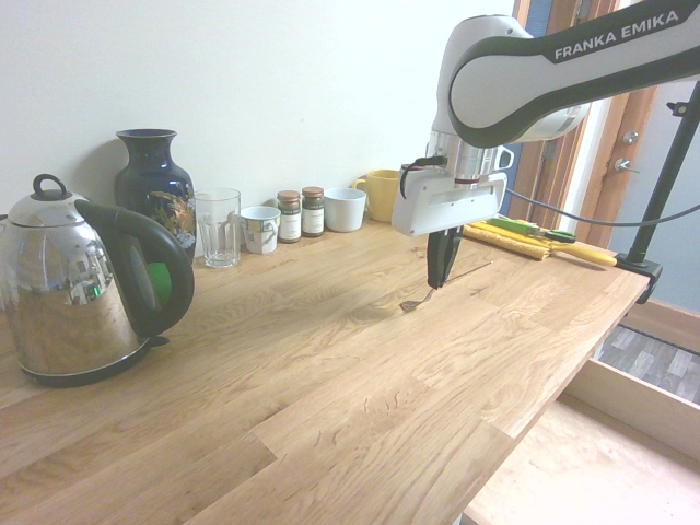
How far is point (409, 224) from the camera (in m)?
0.532
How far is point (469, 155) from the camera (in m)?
0.526
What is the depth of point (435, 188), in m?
0.536
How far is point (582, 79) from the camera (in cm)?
34.7
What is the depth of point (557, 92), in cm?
35.9
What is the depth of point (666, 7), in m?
0.305
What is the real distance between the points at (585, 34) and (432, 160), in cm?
21.7
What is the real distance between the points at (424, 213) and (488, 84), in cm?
18.6
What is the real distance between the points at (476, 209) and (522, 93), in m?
0.245
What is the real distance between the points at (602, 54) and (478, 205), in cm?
28.5
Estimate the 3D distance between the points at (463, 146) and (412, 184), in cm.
7.8
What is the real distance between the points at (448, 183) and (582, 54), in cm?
22.4
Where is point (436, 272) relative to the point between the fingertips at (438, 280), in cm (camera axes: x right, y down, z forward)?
-0.5, -1.2, -1.8
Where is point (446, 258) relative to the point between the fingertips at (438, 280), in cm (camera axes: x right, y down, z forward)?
0.7, -3.3, -2.6
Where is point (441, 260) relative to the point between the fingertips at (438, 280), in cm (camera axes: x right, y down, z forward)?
-0.2, -3.0, -3.3
